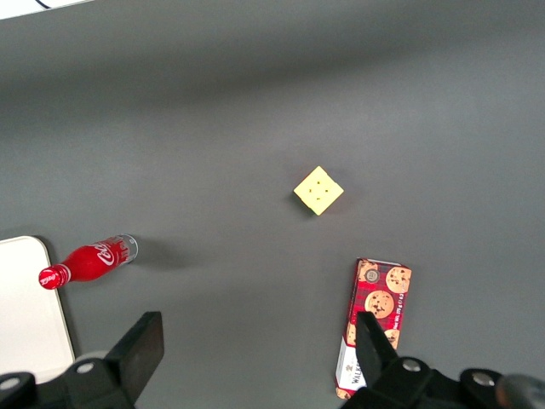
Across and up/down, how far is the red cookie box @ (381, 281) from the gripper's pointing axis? Right by 7.1 inches, down by 4.8 inches
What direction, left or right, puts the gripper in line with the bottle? Left
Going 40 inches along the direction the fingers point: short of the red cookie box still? No
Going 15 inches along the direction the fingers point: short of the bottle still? No
